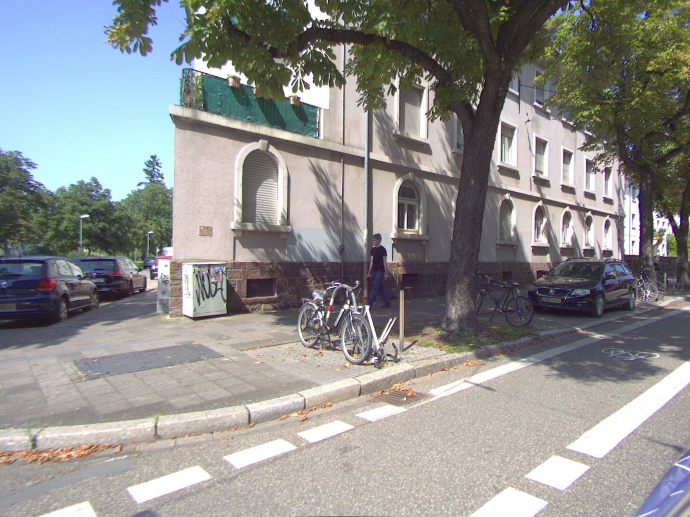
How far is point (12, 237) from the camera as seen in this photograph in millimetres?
27116

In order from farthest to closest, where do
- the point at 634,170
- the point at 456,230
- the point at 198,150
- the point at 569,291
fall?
the point at 634,170
the point at 569,291
the point at 198,150
the point at 456,230

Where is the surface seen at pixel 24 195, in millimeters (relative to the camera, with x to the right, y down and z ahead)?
(-21452, -4065, 28625)

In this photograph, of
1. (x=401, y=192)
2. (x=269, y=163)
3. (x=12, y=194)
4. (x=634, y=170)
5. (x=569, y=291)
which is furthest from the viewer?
(x=12, y=194)

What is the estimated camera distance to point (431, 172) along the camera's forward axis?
14.0m

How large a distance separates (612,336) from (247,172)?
8.34 m

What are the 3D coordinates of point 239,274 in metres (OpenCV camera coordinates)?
(-2.32, 0.33, 9.44)

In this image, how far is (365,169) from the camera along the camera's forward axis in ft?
39.5

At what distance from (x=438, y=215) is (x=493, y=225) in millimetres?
3504

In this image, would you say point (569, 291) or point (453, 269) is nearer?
point (453, 269)

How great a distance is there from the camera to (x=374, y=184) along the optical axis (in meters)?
12.3

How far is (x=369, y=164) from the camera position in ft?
40.0

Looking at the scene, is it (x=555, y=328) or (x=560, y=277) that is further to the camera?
(x=560, y=277)

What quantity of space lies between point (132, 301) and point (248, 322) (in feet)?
19.7

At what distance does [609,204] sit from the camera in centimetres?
2516

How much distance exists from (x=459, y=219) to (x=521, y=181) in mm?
11821

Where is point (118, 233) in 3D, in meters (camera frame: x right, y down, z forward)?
(-23.98, -2.53, 45.27)

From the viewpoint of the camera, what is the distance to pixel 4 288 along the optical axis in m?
8.15

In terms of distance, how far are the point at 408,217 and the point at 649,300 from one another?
30.0 ft

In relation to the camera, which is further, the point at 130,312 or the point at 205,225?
the point at 130,312

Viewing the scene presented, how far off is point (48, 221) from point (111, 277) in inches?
1133

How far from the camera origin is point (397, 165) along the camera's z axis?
12.9 meters

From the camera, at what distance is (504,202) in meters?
17.4
